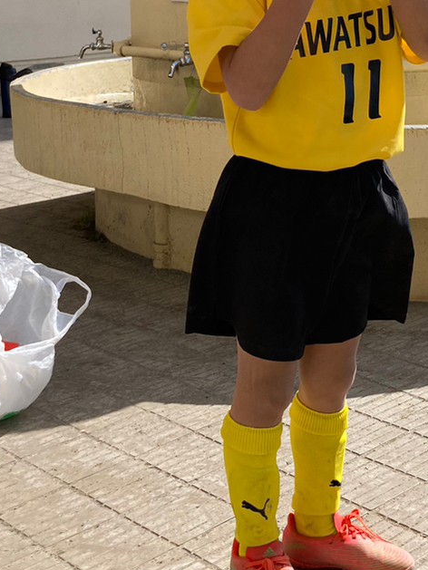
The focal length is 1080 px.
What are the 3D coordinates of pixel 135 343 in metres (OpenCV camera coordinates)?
(-0.32, 0.24, 4.55)

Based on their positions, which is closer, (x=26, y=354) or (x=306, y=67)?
(x=306, y=67)

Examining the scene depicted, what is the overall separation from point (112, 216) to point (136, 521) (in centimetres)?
304

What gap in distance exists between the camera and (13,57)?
1178 cm

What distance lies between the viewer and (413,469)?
3.44m

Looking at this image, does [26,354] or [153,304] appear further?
[153,304]

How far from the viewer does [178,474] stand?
3.44m

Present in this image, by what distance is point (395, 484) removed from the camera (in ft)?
11.0

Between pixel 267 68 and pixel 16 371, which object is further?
pixel 16 371

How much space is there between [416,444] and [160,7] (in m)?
2.93

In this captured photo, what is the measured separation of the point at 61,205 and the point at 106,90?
937 millimetres

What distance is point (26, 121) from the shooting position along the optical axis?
5.70 meters

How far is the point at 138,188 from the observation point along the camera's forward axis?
5.14 meters

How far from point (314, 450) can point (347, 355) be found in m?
0.27

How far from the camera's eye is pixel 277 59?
210cm

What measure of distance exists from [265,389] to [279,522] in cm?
78

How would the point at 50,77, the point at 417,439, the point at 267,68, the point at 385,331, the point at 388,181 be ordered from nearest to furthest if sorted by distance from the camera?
the point at 267,68 → the point at 388,181 → the point at 417,439 → the point at 385,331 → the point at 50,77

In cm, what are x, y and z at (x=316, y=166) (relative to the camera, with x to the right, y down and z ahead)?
(22, -26, 230)

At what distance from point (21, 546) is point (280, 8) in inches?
68.0

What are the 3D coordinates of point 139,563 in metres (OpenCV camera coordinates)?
(-0.20, 0.74, 2.95)

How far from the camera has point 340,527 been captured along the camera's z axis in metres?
2.85

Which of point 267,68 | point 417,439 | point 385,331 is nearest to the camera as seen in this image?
point 267,68

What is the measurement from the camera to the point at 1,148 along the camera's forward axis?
8.86 m
